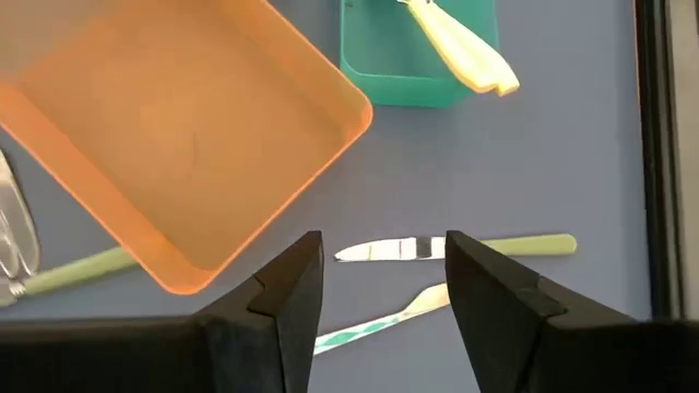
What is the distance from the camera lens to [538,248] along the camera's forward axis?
0.33m

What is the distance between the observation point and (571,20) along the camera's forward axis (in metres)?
0.39

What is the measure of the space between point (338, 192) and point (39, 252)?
0.24 meters

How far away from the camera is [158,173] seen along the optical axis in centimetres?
29.5

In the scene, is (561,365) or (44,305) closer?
(561,365)

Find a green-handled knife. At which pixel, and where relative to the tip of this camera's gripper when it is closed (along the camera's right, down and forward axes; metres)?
[531,246], offset (0.160, 0.030, 0.216)

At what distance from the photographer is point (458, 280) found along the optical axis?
93 millimetres

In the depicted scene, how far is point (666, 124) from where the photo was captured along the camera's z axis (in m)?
0.36

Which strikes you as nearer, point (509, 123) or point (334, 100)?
point (334, 100)

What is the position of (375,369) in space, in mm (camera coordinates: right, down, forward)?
(23, 144, 290)

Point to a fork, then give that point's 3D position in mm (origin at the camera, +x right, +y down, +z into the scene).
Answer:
(382, 321), at (30, 107, 297)

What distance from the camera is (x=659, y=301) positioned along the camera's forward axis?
33.3 cm

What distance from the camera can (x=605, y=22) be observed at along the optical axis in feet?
1.29

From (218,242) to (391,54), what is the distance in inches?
9.39

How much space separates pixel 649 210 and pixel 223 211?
41.2 cm

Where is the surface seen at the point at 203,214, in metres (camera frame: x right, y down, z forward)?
(-0.119, 0.017, 0.294)

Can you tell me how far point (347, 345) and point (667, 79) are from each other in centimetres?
43.0

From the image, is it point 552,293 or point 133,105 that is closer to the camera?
point 552,293

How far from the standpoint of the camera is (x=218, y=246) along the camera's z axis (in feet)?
0.95
